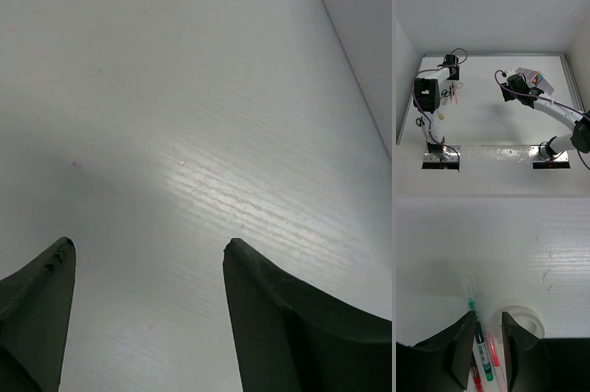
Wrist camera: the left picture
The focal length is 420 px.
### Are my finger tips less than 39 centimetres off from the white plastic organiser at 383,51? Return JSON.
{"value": true}

